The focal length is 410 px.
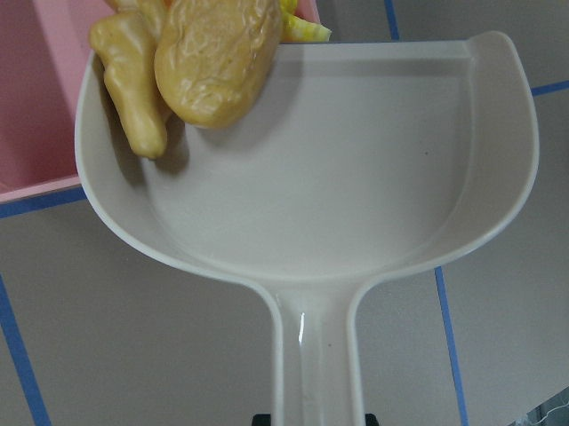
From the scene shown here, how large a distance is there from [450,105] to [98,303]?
285 millimetres

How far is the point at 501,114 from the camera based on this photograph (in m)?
0.214

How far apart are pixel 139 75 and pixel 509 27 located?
47.0 centimetres

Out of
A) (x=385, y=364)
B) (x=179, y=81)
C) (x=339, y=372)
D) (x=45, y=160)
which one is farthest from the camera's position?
(x=385, y=364)

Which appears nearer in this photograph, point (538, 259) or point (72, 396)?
point (72, 396)

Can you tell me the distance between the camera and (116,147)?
20.4 cm

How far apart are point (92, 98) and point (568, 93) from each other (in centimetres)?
57.8

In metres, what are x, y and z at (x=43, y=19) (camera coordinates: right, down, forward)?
(-0.176, -0.143, 0.299)

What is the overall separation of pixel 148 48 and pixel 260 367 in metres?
0.285

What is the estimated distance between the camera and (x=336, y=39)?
15.53 inches

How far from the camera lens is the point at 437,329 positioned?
45.9 centimetres

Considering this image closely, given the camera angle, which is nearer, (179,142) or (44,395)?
(179,142)

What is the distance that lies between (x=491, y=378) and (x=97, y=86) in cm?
51.5

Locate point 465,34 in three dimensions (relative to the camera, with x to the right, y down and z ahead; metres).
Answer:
(0.201, -0.202, 0.459)

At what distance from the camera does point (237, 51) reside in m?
0.192

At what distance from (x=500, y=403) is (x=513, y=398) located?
24 mm

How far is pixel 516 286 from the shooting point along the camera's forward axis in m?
0.502

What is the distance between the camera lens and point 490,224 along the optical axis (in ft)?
0.563

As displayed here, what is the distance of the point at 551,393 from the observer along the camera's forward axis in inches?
21.23

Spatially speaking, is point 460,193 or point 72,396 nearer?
point 460,193

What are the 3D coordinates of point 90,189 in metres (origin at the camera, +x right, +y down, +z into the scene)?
(-0.081, -0.011, 0.171)

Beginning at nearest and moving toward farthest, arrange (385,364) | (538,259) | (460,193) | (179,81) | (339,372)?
1. (339,372)
2. (179,81)
3. (460,193)
4. (385,364)
5. (538,259)

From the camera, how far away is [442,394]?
0.465 meters
